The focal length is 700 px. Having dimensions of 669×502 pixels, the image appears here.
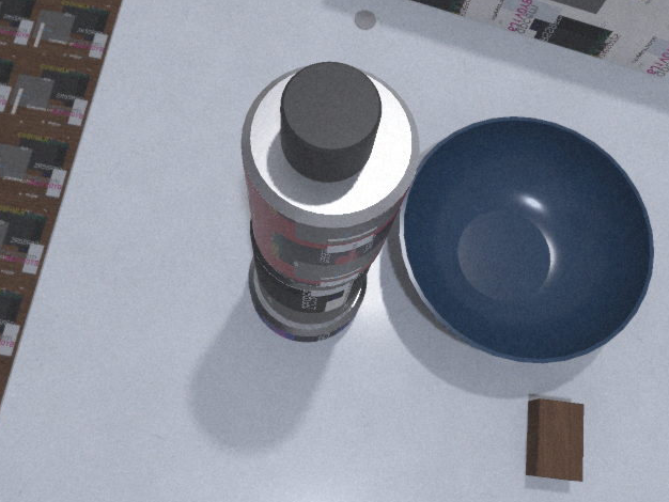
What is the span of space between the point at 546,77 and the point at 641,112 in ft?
0.279

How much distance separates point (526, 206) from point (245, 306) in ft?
0.767

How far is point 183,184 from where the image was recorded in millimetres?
545

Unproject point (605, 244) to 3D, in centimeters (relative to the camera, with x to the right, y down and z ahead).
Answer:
(20.5, -0.5, 52.8)

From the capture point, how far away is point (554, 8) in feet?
1.840

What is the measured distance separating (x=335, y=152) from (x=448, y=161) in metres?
0.291

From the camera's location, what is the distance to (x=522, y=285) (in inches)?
21.06

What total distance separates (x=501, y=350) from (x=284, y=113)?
0.292m

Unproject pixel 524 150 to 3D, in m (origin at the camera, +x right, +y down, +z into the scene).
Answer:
(0.146, -0.078, 0.537)

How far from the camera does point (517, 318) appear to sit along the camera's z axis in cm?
52.4

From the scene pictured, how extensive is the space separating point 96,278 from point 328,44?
269mm

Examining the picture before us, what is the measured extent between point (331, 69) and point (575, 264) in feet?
1.128

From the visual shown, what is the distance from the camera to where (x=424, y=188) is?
521 millimetres

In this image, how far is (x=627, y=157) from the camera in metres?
0.576

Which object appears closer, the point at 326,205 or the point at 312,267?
the point at 326,205

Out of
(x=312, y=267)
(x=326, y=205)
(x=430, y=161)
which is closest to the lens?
(x=326, y=205)

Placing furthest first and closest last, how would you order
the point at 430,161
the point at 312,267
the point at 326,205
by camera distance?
the point at 430,161
the point at 312,267
the point at 326,205

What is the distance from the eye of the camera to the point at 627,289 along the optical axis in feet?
1.634

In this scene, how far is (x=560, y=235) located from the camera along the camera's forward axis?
1.793ft

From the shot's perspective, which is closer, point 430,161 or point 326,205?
point 326,205

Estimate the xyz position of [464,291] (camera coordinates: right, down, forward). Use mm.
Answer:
(99, 30, 529)

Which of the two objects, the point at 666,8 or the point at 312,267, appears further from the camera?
the point at 666,8

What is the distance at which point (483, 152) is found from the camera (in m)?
0.535
